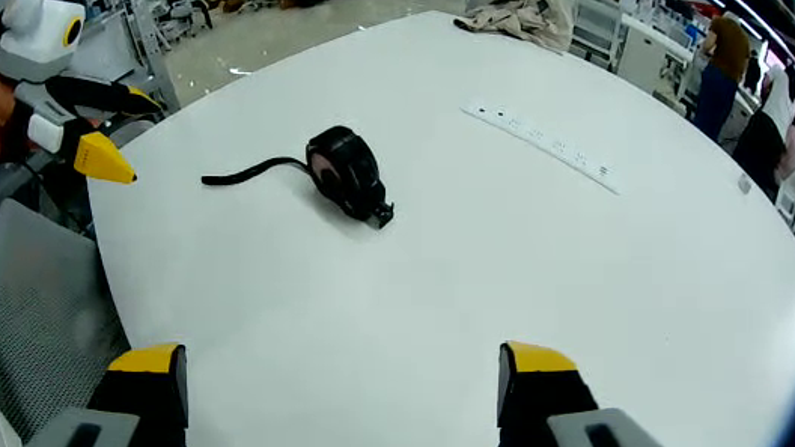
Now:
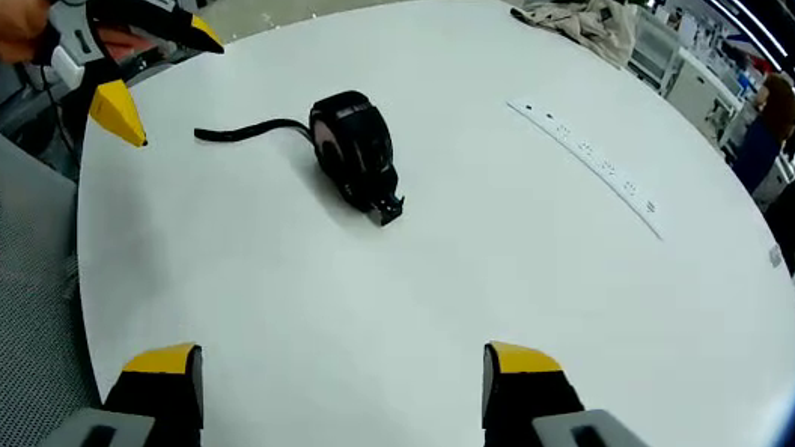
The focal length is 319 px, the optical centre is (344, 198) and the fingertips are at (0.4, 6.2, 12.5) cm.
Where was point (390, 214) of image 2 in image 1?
[384, 218]
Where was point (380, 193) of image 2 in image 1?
[373, 203]
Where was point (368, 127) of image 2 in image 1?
[356, 152]
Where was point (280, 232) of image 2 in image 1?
[298, 250]
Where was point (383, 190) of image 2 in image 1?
[375, 200]
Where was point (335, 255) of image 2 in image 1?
[342, 265]
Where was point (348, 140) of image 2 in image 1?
[343, 165]
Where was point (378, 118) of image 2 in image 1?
[362, 144]
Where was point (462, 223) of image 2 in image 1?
[444, 217]
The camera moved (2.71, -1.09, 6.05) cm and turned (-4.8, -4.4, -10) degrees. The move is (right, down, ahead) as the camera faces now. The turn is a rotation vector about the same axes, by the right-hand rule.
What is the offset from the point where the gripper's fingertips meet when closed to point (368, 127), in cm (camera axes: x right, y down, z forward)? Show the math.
In image 1: (356, 152)
Lens distortion: small
With the camera's turn undone = (356, 152) rotated by (4.8, 4.4, 10) degrees = (391, 129)
Parallax in x = 391 - 368 = 23 px
Pixels from centre = 391 - 344 = 47 px
Depth = (focal length × move right - pixels from centre × move ahead) / parallax = (319 × 2.71 - 47 × 6.05) / 23 = (864.49 - 284.35) / 23 = 580.14 / 23 = 25.2 cm
Right of the camera ≈ 1.9 cm
Down from the camera ≈ -5.8 cm
Offset = (right, down, depth) - fingertips = (1.9, -5.8, 25.2) - (0.4, 6.2, 12.5) = (1.5, -12.0, 12.7) cm
Between the fingers? no
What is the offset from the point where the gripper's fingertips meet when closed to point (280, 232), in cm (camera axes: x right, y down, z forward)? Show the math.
In image 1: (298, 250)
Lens distortion: small
With the camera's turn undone = (298, 250) rotated by (4.8, 4.4, 10) degrees = (317, 216)
Parallax in x = 317 - 280 = 37 px
Pixels from centre = 317 - 344 = -27 px
Depth = (focal length × move right - pixels from centre × move ahead) / parallax = (319 × 2.71 - (-27) × 6.05) / 37 = (864.49 - (-163.35)) / 37 = 1027.84 / 37 = 27.8 cm
Right of the camera = (x - centre x) × depth / focal length = (280 - 344) × 27.8 / 319 = -5.6 cm
Down from the camera = (y - centre y) × depth / focal length = (232 - 198) × 27.8 / 319 = 3.0 cm
Offset = (right, down, depth) - fingertips = (-5.6, 3.0, 27.8) - (0.4, 6.2, 12.5) = (-6.0, -3.2, 15.3) cm
Between the fingers? no
